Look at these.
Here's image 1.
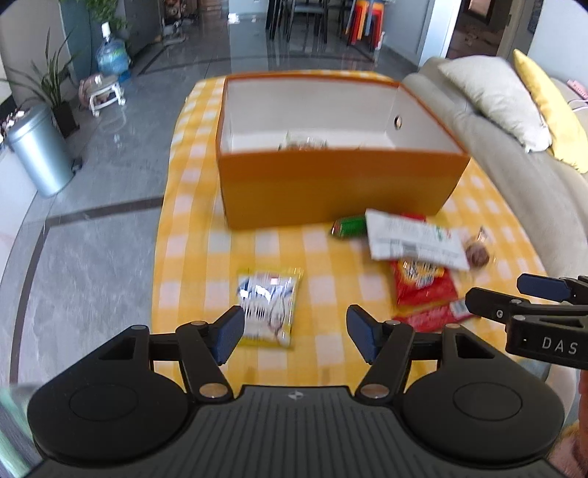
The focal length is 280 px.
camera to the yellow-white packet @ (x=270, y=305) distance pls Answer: 25.5 cm
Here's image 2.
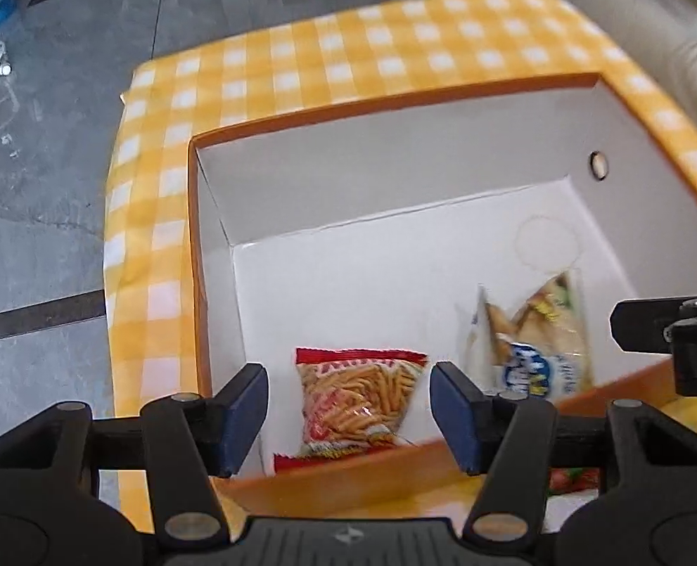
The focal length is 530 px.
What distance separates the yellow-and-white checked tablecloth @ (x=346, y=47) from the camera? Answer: 53.7 cm
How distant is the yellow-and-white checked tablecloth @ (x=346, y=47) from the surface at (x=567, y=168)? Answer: 28.2 cm
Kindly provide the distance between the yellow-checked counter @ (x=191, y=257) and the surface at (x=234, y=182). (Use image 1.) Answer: 10.2 cm
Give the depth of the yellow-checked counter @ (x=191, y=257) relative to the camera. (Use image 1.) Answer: 29.5 cm
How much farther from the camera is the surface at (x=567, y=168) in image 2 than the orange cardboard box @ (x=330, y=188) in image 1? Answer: 11.7 cm
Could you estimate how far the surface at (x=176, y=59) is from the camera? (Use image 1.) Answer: 184.7 cm
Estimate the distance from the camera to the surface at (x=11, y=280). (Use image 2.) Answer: 88.8 cm
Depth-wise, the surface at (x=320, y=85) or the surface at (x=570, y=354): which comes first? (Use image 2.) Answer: the surface at (x=570, y=354)
